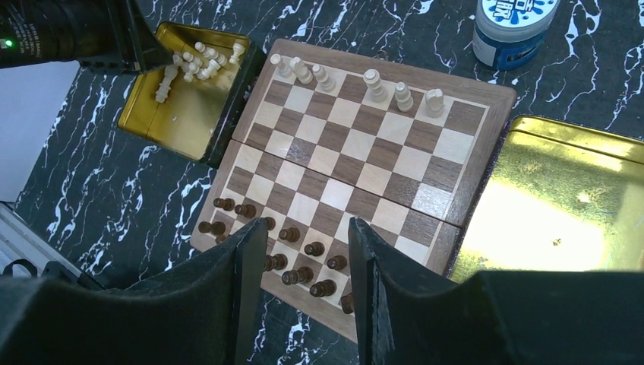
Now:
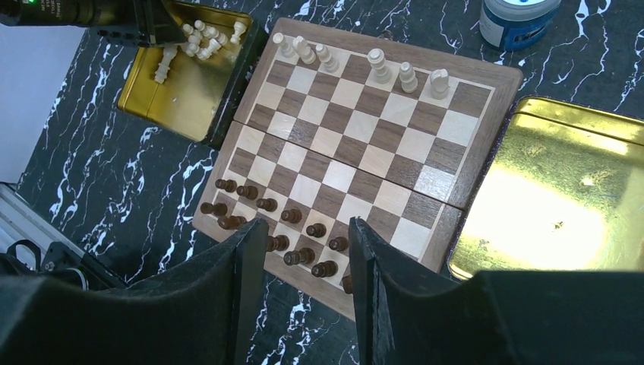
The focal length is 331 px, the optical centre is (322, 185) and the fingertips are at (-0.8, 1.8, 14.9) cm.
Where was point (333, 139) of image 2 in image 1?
[330, 157]
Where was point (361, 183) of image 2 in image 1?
[358, 201]
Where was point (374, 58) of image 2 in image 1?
[370, 78]
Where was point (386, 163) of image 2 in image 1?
[383, 181]
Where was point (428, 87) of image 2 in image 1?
[424, 106]
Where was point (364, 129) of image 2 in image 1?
[361, 147]
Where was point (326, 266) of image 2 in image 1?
[325, 285]
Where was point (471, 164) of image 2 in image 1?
[468, 182]
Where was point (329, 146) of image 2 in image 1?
[327, 164]
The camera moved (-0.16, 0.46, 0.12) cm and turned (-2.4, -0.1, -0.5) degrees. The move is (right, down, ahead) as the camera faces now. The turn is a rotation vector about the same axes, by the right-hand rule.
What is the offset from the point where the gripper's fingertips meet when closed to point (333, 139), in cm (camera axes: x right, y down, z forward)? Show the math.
Match in image 1: (330, 157)
Lens distortion: small
Corrected for the turn = (330, 157) rotated by (2.4, 0.1, 0.5) degrees = (331, 143)
Shift in y = 143 - 139 = 4 px, too small to triangulate
Estimated depth ≈ 36.2 cm
Right of the camera = (x - centre x) · depth / focal length = (333 - 322) · 36.2 / 331 = 1.2 cm
Down from the camera = (y - centre y) · depth / focal length = (139 - 185) · 36.2 / 331 = -5.0 cm
Offset = (right, down, depth) - fingertips = (1.2, -5.0, 36.2) - (-0.8, 1.8, 14.9) = (2.0, -6.8, 21.3) cm
Between the fingers? no
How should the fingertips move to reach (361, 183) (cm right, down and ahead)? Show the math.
Match in image 1: (358, 201)
Lens distortion: small
Corrected for the turn = (358, 201) rotated by (2.4, 0.1, 0.5) degrees = (358, 187)
Shift in y = 187 - 183 = 4 px, too small to triangulate
Estimated depth ≈ 34.4 cm
Right of the camera = (x - centre x) · depth / focal length = (361 - 322) · 34.4 / 331 = 4.1 cm
Down from the camera = (y - centre y) · depth / focal length = (183 - 185) · 34.4 / 331 = -0.2 cm
Offset = (right, down, depth) - fingertips = (4.1, -0.2, 34.4) - (-0.8, 1.8, 14.9) = (4.9, -2.0, 19.5) cm
Between the fingers? no
